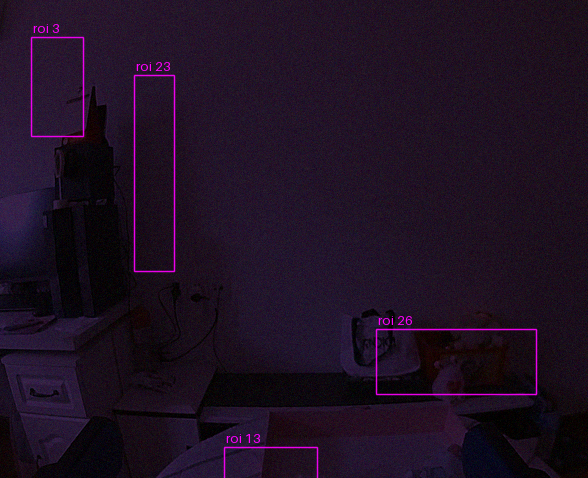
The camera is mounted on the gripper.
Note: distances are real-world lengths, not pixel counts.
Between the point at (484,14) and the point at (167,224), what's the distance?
Roughly 1.81 metres

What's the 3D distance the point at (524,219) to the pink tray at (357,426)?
Roughly 1.56 metres

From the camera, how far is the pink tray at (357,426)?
Roughly 0.55 metres

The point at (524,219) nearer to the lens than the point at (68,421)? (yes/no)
No

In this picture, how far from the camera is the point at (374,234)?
Roughly 1.71 metres

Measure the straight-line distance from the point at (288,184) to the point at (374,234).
Roughly 0.41 metres

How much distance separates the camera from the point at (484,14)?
Roughly 1.64 metres

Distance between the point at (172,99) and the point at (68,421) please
Roughly 1.37 metres

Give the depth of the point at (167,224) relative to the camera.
Roughly 1.71 metres

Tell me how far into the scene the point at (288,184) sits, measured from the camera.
Roughly 1.70 metres

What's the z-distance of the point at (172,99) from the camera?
Roughly 1.68 metres

